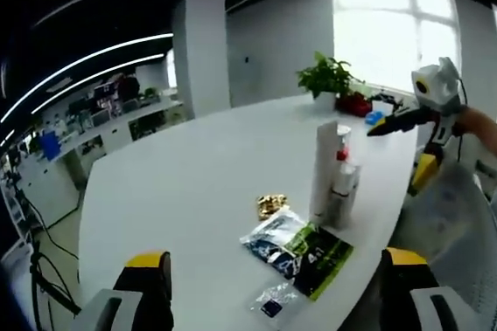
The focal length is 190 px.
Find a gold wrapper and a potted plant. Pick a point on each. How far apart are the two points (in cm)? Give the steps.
Gold wrapper: at (270, 204), depth ≈ 37.6 cm
Potted plant: at (325, 73), depth ≈ 96.9 cm
Gap in the image plane ≈ 75.3 cm
Depth gap = 96.9 - 37.6 = 59.3 cm
Total distance = √(gap in the image plane² + depth gap²) = √(75.3² + 59.3²) = 95.8 cm
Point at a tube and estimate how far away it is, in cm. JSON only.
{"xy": [325, 168], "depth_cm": 25.5}
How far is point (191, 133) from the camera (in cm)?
84.9
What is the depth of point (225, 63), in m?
2.512
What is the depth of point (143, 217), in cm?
34.8
